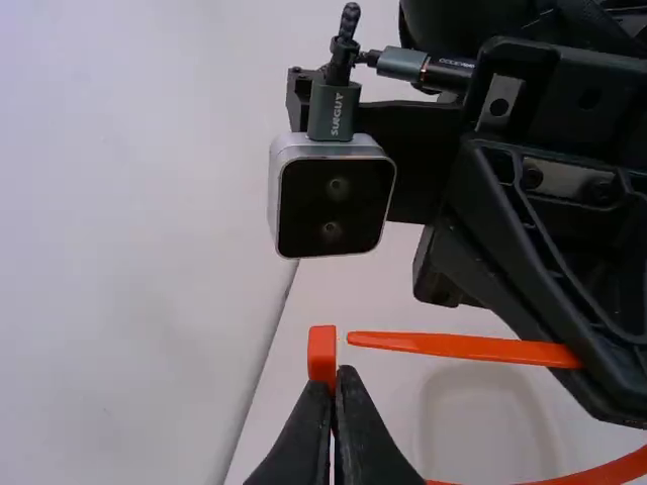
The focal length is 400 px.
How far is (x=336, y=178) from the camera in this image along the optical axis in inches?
5.25

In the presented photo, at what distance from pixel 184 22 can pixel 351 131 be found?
2.253 feet

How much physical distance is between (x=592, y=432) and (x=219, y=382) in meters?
0.467

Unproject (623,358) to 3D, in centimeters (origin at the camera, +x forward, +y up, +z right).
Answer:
(8.2, -2.4, 6.1)

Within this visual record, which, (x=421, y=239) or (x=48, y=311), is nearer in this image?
(x=421, y=239)

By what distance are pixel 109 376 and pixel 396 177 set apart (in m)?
0.385

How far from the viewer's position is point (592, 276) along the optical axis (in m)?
0.125

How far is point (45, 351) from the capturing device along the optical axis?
0.342 m

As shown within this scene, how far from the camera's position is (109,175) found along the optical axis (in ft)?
1.472

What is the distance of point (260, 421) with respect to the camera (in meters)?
0.572

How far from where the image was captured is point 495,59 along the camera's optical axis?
5.03 inches

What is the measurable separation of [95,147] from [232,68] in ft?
1.481

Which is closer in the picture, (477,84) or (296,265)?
(477,84)

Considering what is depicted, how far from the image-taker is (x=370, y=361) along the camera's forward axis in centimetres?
60.7

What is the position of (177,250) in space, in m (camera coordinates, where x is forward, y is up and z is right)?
(0.538, -0.005, -0.211)

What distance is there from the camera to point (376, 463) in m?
0.056

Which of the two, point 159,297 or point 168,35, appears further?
point 168,35

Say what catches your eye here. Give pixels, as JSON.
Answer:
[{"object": "cable tie", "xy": [445, 347]}]
